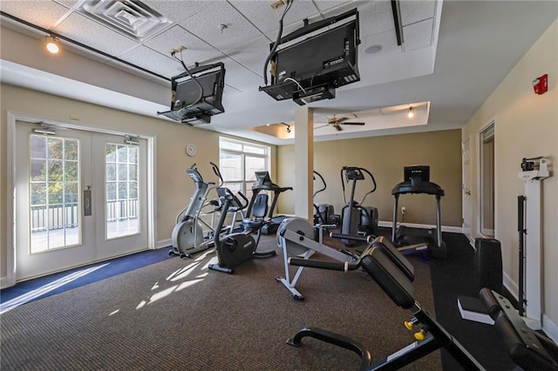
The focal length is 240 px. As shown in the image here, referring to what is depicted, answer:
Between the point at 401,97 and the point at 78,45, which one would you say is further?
the point at 401,97

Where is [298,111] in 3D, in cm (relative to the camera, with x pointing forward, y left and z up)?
(425, -34, 130)

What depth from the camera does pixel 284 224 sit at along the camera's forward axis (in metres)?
3.08

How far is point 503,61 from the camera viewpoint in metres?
2.55

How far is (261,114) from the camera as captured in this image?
464 cm

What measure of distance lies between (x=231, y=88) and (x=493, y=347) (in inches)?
173

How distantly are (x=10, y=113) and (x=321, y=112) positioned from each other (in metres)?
4.47

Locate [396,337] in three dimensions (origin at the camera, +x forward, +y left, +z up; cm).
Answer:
(202, -97, -126)

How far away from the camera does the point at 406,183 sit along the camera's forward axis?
4.00m

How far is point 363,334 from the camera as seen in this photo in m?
2.07

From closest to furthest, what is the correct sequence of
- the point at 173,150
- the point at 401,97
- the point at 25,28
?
the point at 25,28 → the point at 401,97 → the point at 173,150

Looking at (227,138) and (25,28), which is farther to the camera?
(227,138)

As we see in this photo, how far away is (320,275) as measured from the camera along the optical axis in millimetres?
3332

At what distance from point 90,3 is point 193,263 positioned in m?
3.38

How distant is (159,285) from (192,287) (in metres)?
0.46

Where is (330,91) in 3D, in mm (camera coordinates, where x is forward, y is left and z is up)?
(2207, -462, 850)

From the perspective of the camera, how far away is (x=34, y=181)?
11.0 ft

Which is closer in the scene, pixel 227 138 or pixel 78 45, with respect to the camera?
pixel 78 45

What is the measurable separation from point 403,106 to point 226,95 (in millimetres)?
3841

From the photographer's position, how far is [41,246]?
3.43 m

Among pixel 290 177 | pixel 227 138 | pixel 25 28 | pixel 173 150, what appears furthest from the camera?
pixel 290 177

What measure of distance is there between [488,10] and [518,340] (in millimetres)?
2149

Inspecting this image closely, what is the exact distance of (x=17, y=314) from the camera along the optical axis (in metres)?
2.42
